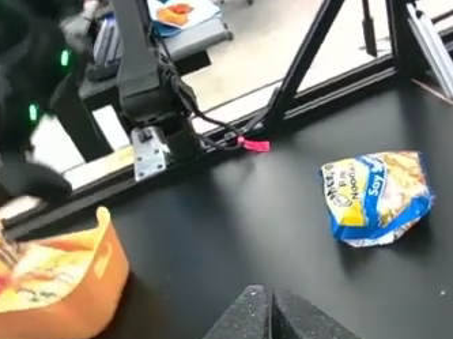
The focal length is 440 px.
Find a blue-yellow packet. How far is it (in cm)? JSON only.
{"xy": [377, 189], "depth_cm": 43.7}
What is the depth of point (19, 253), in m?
0.53
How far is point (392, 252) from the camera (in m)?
0.42
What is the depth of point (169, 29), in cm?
105.9
